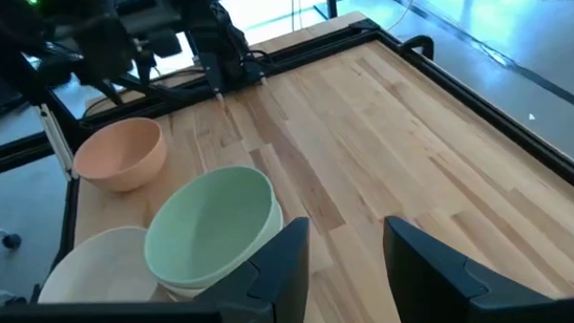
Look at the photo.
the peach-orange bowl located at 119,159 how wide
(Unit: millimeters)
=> approximately 148 mm
